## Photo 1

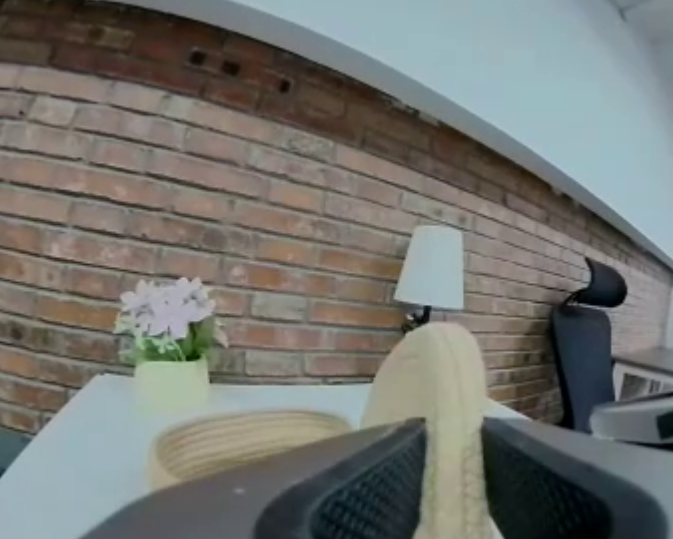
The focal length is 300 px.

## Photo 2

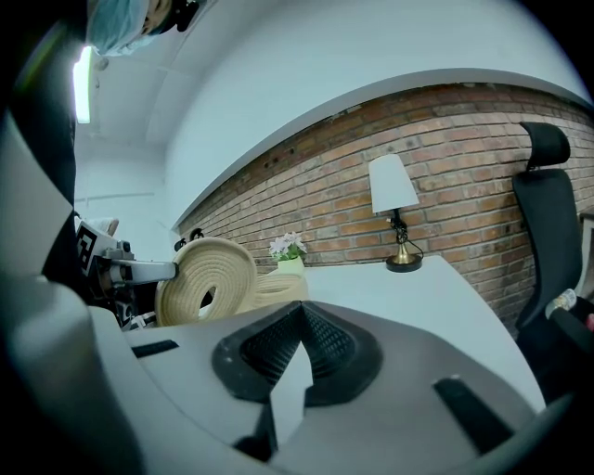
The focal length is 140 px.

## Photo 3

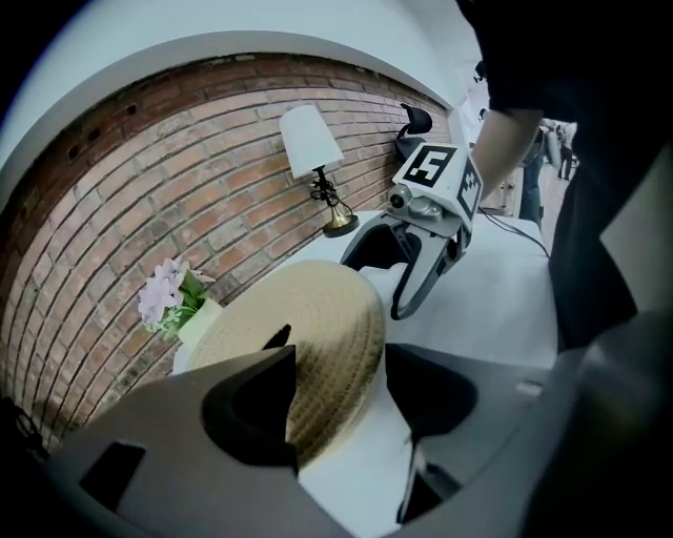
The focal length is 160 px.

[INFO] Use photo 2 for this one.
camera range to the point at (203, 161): 95.6 cm
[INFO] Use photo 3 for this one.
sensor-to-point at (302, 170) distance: 37.3 cm
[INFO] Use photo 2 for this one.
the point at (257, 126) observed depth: 61.2 cm
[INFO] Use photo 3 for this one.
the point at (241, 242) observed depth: 41.1 cm
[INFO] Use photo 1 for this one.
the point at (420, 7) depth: 55.7 cm
